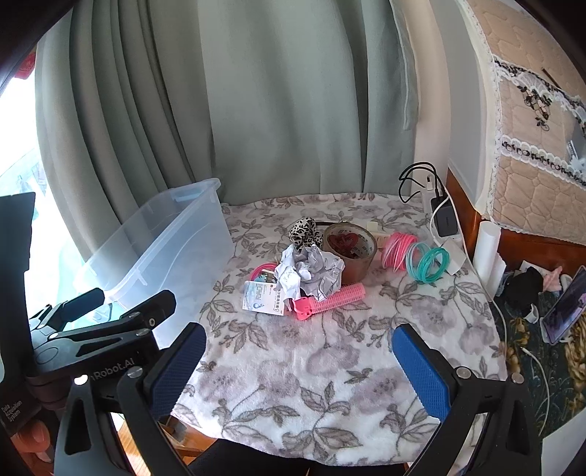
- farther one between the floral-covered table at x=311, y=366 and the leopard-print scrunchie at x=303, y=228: leopard-print scrunchie
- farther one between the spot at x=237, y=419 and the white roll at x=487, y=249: white roll at x=487, y=249
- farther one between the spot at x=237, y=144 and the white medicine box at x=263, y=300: spot at x=237, y=144
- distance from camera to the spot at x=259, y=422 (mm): 215
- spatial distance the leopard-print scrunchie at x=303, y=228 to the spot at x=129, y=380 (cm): 35.7
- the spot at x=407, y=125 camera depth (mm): 344
